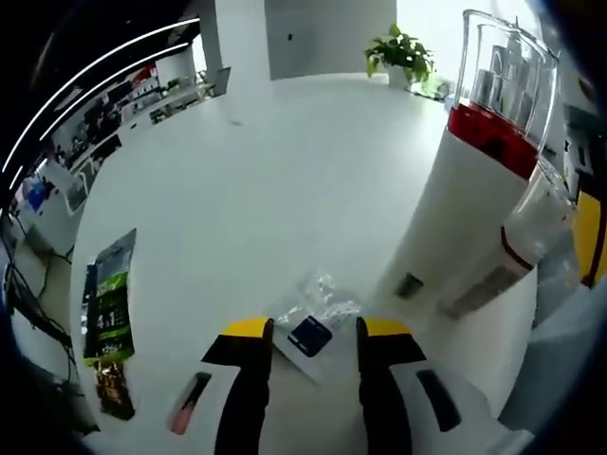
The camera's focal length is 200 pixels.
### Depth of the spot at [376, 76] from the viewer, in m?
1.054

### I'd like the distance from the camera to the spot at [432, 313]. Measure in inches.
4.7

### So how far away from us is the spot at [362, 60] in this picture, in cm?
180.8

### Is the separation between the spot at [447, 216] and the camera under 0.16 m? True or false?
True.

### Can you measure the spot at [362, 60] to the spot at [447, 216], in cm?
280.1

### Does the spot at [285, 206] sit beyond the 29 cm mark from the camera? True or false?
False.

